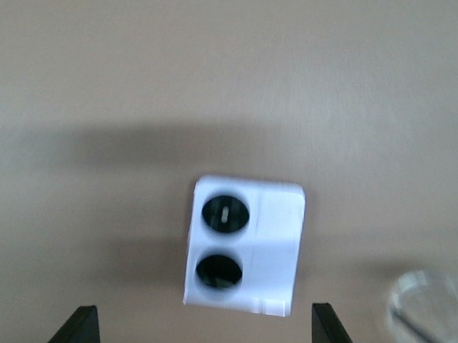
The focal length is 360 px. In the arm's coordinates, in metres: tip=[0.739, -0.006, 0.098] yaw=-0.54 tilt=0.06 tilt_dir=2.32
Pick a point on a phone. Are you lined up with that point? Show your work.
Phone: at (243, 245)
Going straight down, the gripper lands at: (219, 253)
Gap right in the image ≈ 0.017 m
Gap up in the image ≈ 0.005 m
Image right, in the arm's axes = (cos(yaw), sin(yaw)) = (cos(-0.54), sin(-0.54)) = (0.858, -0.514)
Image up, in the arm's axes = (-sin(yaw), cos(yaw)) = (0.514, 0.858)
Move = gap right × image right + gap up × image up = 0.017 × (0.858, -0.514) + 0.005 × (0.514, 0.858) = (0.017, -0.004) m
Goal = tip + move = (0.739, -0.006) + (0.017, -0.004) = (0.756, -0.010) m
Distance to move = √(0.017² + (-0.004)²) = 0.017 m
Lined up (within 0.02 m)? 0.017 < 0.02, so yes
